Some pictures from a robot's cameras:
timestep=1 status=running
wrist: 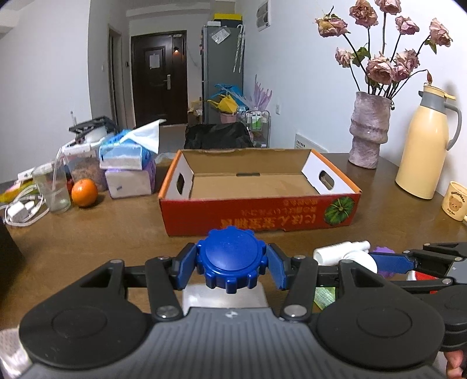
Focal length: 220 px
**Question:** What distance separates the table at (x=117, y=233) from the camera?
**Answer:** Roughly 0.337 m.

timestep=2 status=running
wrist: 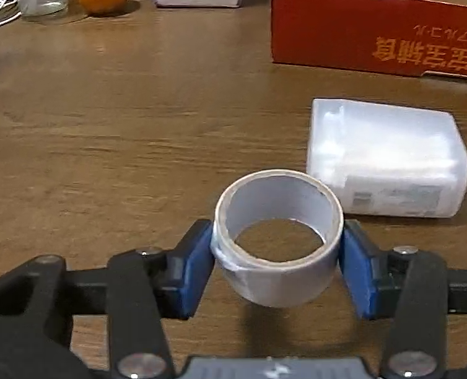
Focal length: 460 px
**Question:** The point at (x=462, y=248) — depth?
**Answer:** Roughly 0.219 m.

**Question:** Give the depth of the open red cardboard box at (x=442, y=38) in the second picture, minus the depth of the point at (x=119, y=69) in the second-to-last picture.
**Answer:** -2.739 m.

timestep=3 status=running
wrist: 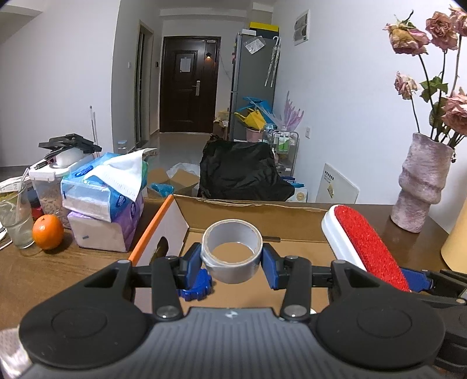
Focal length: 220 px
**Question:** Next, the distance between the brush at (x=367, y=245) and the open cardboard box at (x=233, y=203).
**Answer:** Roughly 0.225 m.

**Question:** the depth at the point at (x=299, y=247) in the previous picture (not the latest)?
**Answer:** Roughly 0.228 m.

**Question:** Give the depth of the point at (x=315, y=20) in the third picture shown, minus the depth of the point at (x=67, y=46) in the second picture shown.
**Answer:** 0.891 m.

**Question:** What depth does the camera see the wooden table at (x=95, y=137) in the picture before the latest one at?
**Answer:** Roughly 0.304 m.

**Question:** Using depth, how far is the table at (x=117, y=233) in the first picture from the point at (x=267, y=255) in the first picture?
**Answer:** Roughly 0.298 m.

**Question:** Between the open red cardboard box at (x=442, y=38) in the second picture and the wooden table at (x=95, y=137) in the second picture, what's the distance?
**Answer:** Roughly 0.278 m.

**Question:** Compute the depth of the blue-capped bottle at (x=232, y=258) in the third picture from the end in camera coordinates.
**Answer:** Roughly 0.140 m.

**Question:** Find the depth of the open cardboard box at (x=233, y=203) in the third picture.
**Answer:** Roughly 0.352 m.

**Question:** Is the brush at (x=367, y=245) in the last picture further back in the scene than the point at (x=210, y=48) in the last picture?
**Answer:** No.

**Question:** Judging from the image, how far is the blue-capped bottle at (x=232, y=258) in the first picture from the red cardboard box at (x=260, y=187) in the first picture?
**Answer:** Roughly 0.358 m.

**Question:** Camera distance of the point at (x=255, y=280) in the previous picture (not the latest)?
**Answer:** Roughly 0.132 m.

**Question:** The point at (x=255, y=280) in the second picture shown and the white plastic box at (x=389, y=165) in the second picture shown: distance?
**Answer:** Roughly 0.117 m.

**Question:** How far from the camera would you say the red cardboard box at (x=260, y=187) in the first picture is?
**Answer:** Roughly 0.487 m.

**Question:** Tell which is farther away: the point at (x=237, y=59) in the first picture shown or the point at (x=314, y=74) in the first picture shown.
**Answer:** The point at (x=237, y=59) in the first picture shown.

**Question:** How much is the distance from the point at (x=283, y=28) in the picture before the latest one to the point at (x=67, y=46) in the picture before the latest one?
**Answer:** Roughly 0.219 m.

